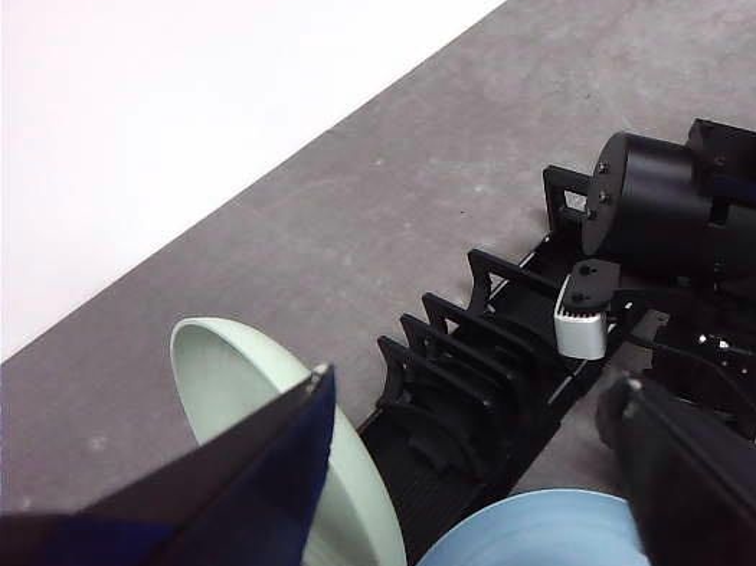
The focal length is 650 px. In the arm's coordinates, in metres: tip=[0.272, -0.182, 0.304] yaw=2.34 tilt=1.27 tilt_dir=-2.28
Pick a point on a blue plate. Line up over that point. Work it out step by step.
Blue plate: at (532, 547)
Where the gripper would land: below the picture
Error right in the picture ≈ -0.041 m
Error up in the picture ≈ 0.110 m
Picture right, in the arm's axes = (cos(yaw), sin(yaw)) = (cos(2.34), sin(2.34)) = (-0.696, 0.718)
Picture up, in the arm's axes = (-sin(yaw), cos(yaw)) = (-0.718, -0.696)
Move = error right × picture right + error up × picture up = -0.041 × (-0.696, 0.718) + 0.110 × (-0.718, -0.696) = (-0.050, -0.106) m
New position = tip + move = (0.272, -0.182) + (-0.050, -0.106) = (0.222, -0.288) m
Length of the move = √((-0.050)² + (-0.106)²) = 0.117 m
Lined up before moving (within 0.02 m)? 0.117 ≥ 0.02, so no
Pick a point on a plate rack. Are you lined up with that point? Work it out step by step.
Plate rack: at (477, 340)
Where the gripper would land: below the picture
Error right in the picture ≈ -0.055 m
Error up in the picture ≈ 0.220 m
Picture right, in the arm's axes = (cos(yaw), sin(yaw)) = (cos(2.34), sin(2.34)) = (-0.696, 0.718)
Picture up, in the arm's axes = (-sin(yaw), cos(yaw)) = (-0.718, -0.696)
Move = error right × picture right + error up × picture up = -0.055 × (-0.696, 0.718) + 0.220 × (-0.718, -0.696) = (-0.120, -0.193) m
New position = tip + move = (0.272, -0.182) + (-0.120, -0.193) = (0.152, -0.375) m
Length of the move = √((-0.120)² + (-0.193)²) = 0.227 m
Lined up (within 0.02 m)? 0.227 ≥ 0.02, so no
